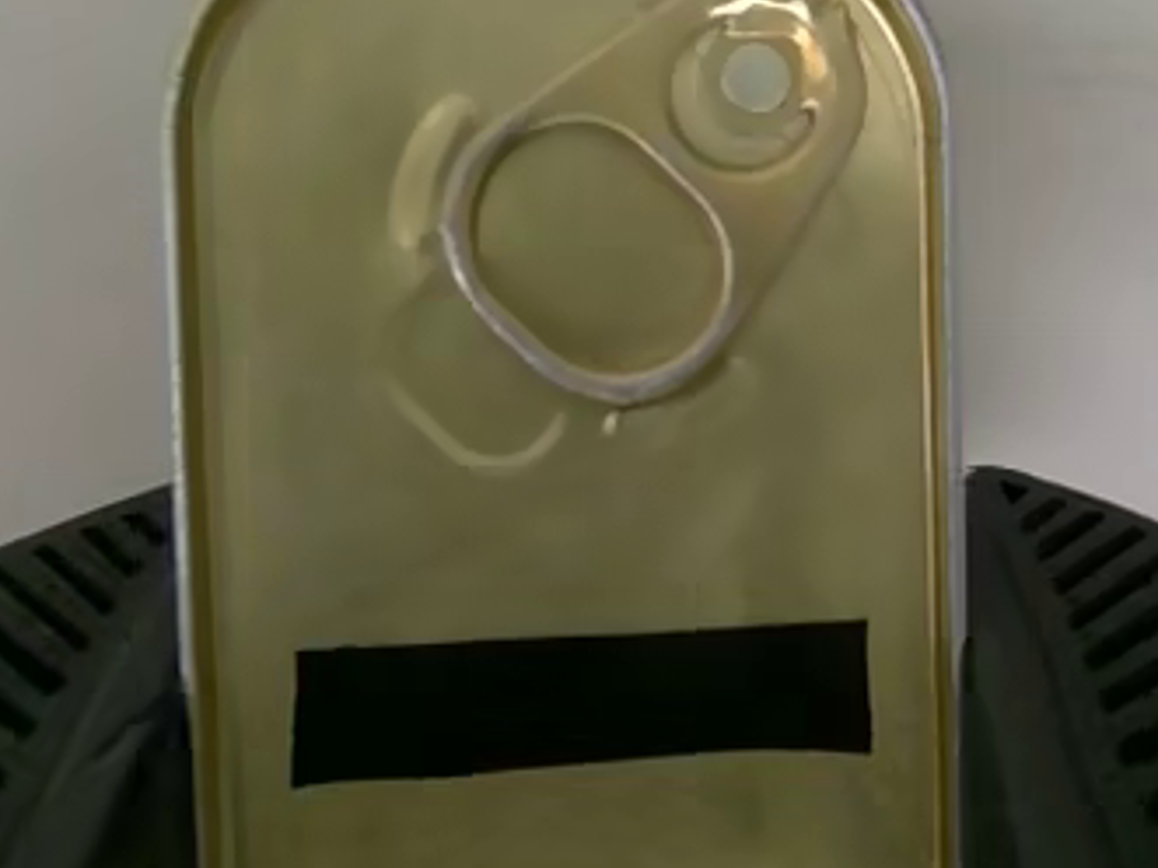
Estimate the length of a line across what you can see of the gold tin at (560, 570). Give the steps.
Physical size ≈ 5.7 cm
Edge pixels: (184, 584), (961, 557)
Apparent size = √((961 - 184)² + (584 - 557)²) = 777 px
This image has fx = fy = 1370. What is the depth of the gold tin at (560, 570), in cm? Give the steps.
Distance = focal length × physical size / apparent size = 1370 × 5.7 / 777 = 10.1 cm
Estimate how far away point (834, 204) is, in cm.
10.2
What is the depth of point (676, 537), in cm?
10.1
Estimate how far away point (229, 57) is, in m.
0.10
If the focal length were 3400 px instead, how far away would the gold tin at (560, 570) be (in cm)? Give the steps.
Distance = focal length × physical size / apparent size = 3400 × 5.7 / 777 = 24.9 cm
